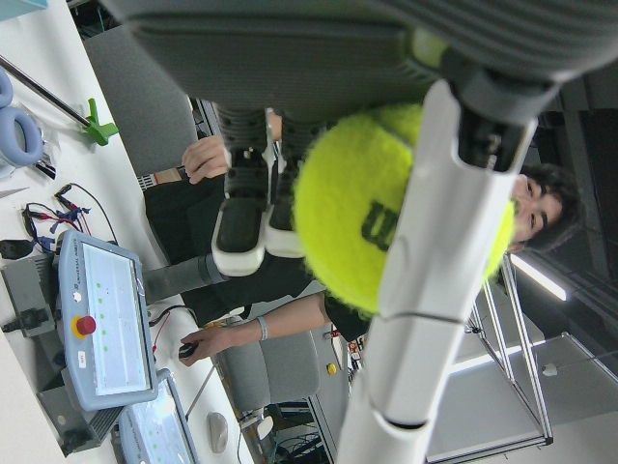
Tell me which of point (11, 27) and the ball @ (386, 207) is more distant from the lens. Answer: Point (11, 27).
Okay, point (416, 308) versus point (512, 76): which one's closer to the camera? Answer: Point (512, 76).
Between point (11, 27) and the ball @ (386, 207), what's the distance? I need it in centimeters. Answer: 105.2cm.
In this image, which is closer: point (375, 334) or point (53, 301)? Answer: Point (375, 334).
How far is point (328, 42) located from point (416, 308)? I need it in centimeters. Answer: 5.7cm.
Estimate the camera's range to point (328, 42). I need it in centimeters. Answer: 7.8cm.
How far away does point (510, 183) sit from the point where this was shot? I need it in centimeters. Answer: 8.7cm.
